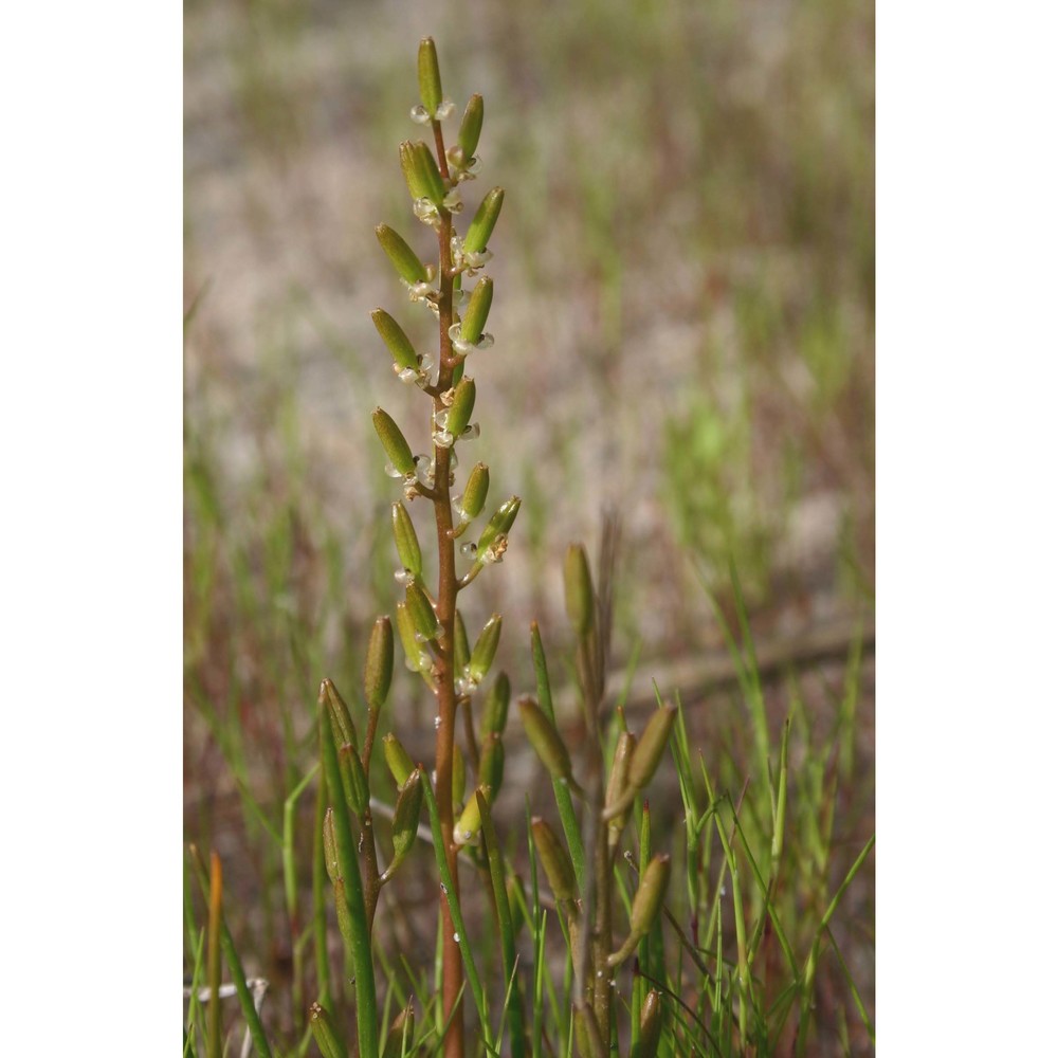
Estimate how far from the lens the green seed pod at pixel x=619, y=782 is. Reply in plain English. The green seed pod at pixel x=619, y=782 lies at roughly 6.3 inches from the camera.
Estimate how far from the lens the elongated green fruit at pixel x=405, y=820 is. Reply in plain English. The elongated green fruit at pixel x=405, y=820 lies at roughly 7.0 inches from the camera.
